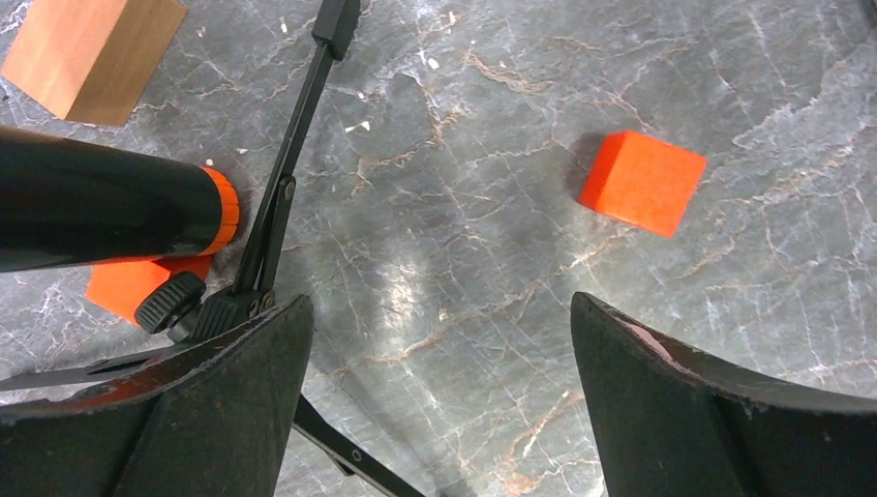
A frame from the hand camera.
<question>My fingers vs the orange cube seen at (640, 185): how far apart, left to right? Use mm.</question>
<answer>right by 59 mm</answer>
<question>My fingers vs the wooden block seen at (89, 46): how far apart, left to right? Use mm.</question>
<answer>left by 108 mm</answer>
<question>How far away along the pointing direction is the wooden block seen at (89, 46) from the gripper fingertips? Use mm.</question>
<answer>56 mm</answer>
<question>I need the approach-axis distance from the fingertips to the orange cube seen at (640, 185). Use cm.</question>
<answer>1.7 cm</answer>
